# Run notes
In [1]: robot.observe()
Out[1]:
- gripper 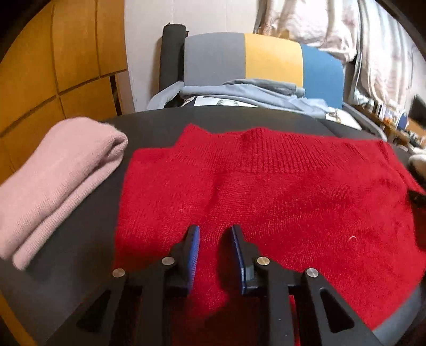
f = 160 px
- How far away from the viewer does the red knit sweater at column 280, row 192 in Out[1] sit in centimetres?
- Around 13.7 cm.
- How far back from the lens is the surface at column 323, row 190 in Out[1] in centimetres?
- Around 12.8 cm.
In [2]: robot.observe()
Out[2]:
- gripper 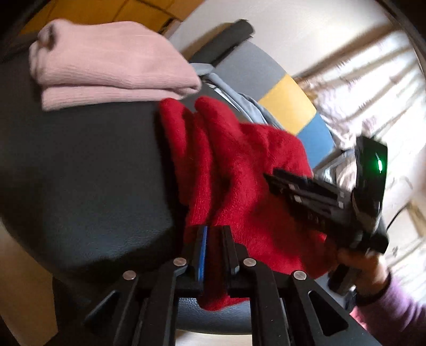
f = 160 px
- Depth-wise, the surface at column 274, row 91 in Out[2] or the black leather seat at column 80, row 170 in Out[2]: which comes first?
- The black leather seat at column 80, row 170 in Out[2].
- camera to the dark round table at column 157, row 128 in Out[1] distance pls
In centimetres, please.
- Around 30.6 cm.
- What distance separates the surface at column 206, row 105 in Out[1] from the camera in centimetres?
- Around 66.3 cm.
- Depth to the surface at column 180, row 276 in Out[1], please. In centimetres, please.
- Around 6.8 cm.
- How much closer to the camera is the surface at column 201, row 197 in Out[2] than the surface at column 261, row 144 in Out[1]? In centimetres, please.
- 4.2 cm.
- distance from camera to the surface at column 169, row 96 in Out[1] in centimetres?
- Around 63.1 cm.
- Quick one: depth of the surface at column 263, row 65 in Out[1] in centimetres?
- Around 74.5 cm.
